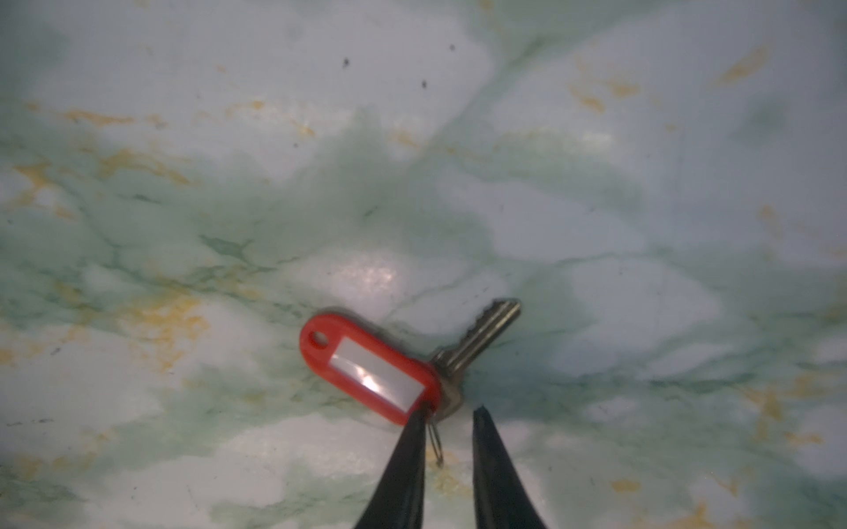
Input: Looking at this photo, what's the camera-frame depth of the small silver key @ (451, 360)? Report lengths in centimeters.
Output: About 9.2 centimeters from the camera.
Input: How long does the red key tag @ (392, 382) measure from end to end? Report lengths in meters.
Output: That's around 0.048 meters.
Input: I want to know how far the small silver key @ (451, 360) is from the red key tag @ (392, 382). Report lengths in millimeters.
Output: Close to 19 millimeters.
